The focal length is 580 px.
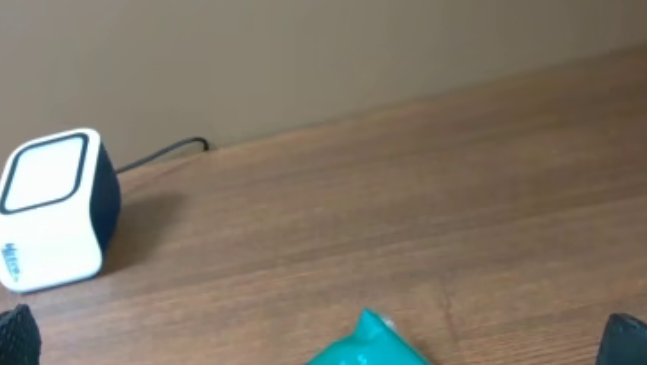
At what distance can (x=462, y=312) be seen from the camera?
0.355 meters

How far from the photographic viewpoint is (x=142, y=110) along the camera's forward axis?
611 millimetres

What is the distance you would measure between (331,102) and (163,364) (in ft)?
1.104

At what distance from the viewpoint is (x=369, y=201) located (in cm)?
48.2

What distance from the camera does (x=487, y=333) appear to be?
13.29 inches

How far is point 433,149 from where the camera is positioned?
0.531 metres

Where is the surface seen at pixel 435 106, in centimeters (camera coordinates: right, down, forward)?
(11.7, -8.0, 60.4)

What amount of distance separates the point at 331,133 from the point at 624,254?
1.034 feet

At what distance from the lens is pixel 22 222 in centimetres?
45.8

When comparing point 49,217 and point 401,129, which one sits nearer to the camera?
point 49,217

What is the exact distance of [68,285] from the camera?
18.77 inches

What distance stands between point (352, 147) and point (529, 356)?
29.5 centimetres

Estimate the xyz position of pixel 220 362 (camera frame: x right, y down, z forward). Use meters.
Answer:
(-0.063, 0.109, 0.366)

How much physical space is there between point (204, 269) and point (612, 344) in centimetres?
38.6

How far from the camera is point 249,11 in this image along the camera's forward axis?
0.566 meters

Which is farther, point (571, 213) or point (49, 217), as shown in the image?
point (49, 217)

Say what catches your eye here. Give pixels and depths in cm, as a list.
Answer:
- scanner (50, 233): 45.6 cm

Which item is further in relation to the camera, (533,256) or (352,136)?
(352,136)
